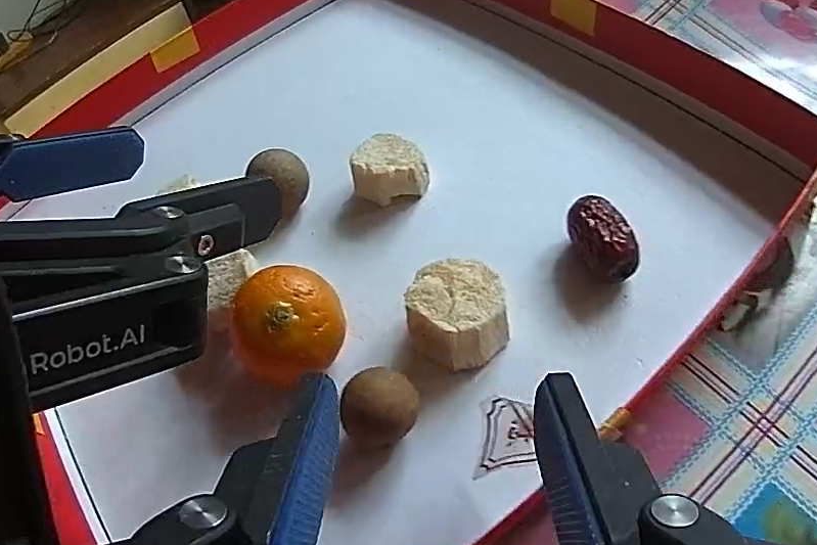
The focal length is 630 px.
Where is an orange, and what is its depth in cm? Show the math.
Location: (286, 323)
Endpoints: (234, 349), (338, 297)
Size in pixels = sqrt((338 - 234)^2 + (349 - 297)^2) = 116 px
Actual size ≈ 3.3 cm
Depth = focal length * actual size / size in pixels = 630 * 3.3 / 116 = 17.9 cm
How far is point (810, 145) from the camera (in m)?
0.189
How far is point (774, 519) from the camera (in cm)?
13.6
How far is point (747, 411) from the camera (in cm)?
15.8
